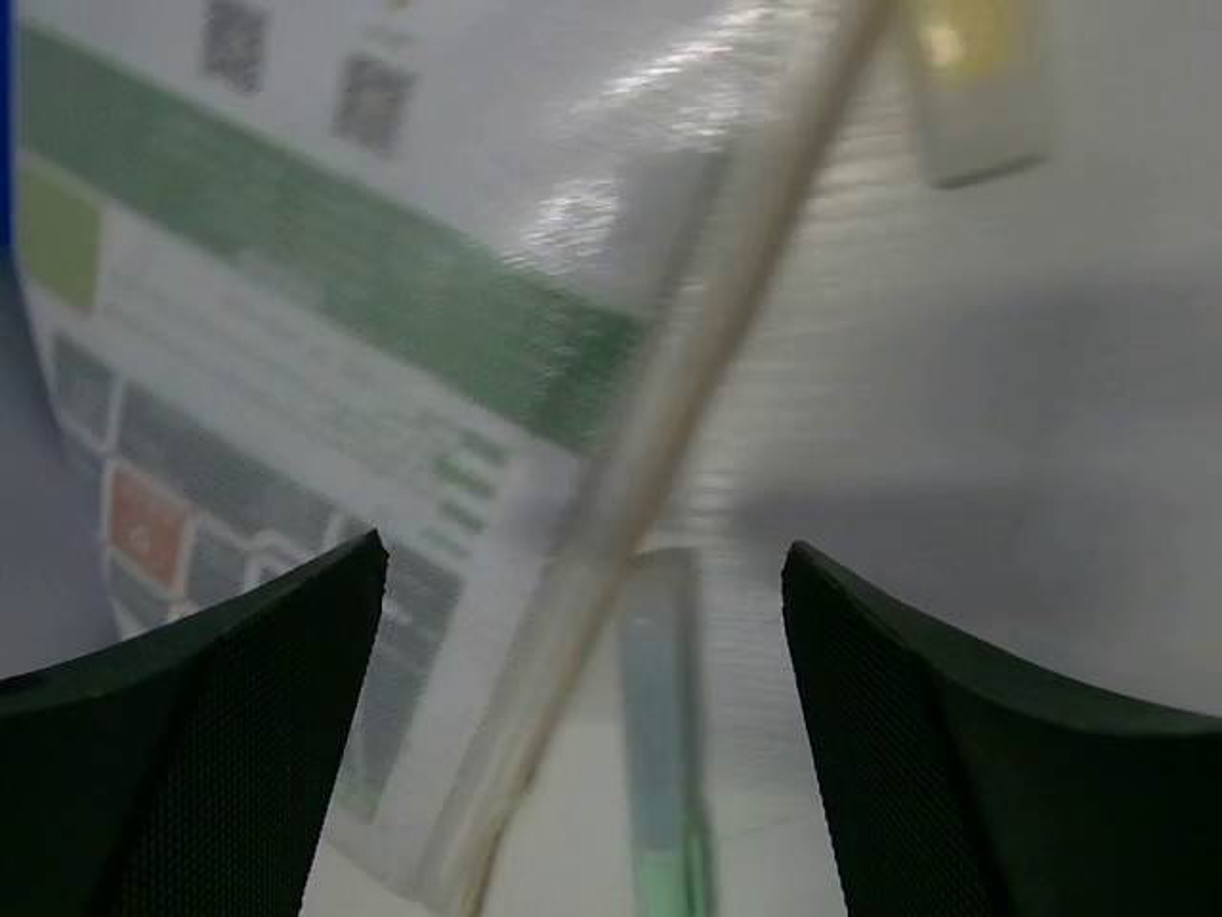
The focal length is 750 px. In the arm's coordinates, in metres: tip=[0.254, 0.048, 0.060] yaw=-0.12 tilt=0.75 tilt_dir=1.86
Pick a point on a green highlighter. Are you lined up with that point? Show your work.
Green highlighter: at (659, 593)
Where the gripper would land if lowered vertically: (642, 503)
Gap right in the picture ≈ 0.005 m
Gap up in the picture ≈ -0.023 m
Picture right, in the arm's axes = (cos(yaw), sin(yaw)) = (cos(-0.12), sin(-0.12)) = (0.993, -0.120)
Picture up, in the arm's axes = (-sin(yaw), cos(yaw)) = (0.120, 0.993)
Move = gap right × picture right + gap up × picture up = 0.005 × (0.993, -0.120) + (-0.023) × (0.120, 0.993) = (0.002, -0.023) m
New position = tip + move = (0.254, 0.048) + (0.002, -0.023) = (0.256, 0.025) m
Length of the move = √(0.002² + (-0.023)²) = 0.023 m
Lined up (within 0.02 m)? 0.023 ≥ 0.02, so no
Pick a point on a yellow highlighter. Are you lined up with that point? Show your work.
Yellow highlighter: at (978, 48)
Where the gripper would land if lowered vertically: (642, 503)
Gap right in the picture ≈ 0.067 m
Gap up in the picture ≈ 0.097 m
Picture right, in the arm's axes = (cos(yaw), sin(yaw)) = (cos(-0.12), sin(-0.12)) = (0.993, -0.120)
Picture up, in the arm's axes = (-sin(yaw), cos(yaw)) = (0.120, 0.993)
Move = gap right × picture right + gap up × picture up = 0.067 × (0.993, -0.120) + 0.097 × (0.120, 0.993) = (0.078, 0.088) m
New position = tip + move = (0.254, 0.048) + (0.078, 0.088) = (0.332, 0.136) m
Length of the move = √(0.078² + 0.088²) = 0.118 m
Lined up (within 0.02 m)? 0.118 ≥ 0.02, so no
